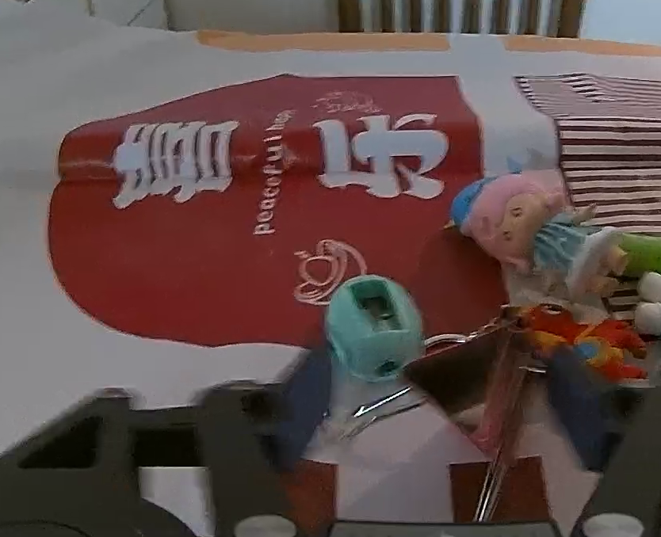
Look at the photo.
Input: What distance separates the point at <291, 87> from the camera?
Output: Roughly 35.0 centimeters
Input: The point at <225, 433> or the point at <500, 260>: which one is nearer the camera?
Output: The point at <225, 433>
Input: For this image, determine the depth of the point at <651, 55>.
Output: Roughly 37.3 centimeters
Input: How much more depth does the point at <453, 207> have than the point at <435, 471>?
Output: Roughly 7.0 centimeters
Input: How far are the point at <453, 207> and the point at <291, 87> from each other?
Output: Roughly 15.9 centimeters
